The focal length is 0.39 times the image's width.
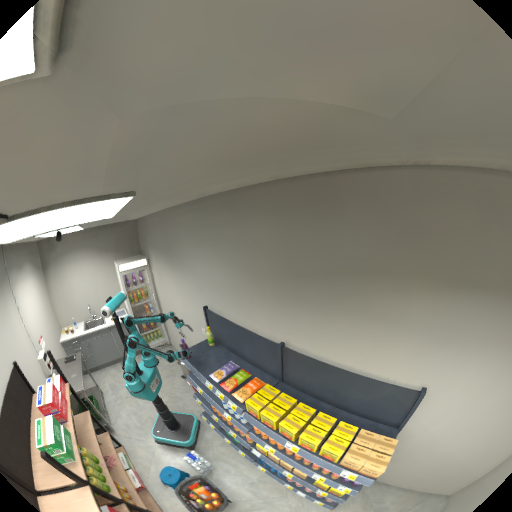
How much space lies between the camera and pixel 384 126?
0.989ft

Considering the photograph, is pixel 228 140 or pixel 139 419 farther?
pixel 139 419

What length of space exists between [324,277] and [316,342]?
442 mm

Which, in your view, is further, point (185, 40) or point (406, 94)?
point (406, 94)

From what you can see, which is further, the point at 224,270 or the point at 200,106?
the point at 224,270

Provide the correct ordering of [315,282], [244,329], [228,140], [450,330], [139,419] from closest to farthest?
[228,140] → [450,330] → [315,282] → [244,329] → [139,419]

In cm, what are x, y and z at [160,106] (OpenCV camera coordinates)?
(-13.6, -21.3, 21.0)

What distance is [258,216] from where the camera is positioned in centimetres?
125.9

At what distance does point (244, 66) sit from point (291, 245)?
1.010 meters

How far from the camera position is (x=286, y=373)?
135.3cm

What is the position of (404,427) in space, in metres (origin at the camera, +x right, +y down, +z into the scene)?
(0.977, 1.128, 0.717)

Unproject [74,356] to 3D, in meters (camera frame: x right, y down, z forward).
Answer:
(-2.681, 1.485, 1.853)

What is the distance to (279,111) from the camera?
11.06 inches

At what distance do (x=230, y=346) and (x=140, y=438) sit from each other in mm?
1980

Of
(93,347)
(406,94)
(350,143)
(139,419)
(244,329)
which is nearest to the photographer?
(406,94)

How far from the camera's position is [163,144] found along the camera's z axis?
0.359 metres

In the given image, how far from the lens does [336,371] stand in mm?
1027

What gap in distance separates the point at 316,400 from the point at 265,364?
52.8 cm

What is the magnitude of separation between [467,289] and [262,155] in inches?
38.28

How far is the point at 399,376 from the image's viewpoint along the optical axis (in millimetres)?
765

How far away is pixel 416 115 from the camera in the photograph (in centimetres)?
21.9

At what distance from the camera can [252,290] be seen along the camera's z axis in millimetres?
1461

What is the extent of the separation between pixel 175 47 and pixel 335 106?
0.851 feet
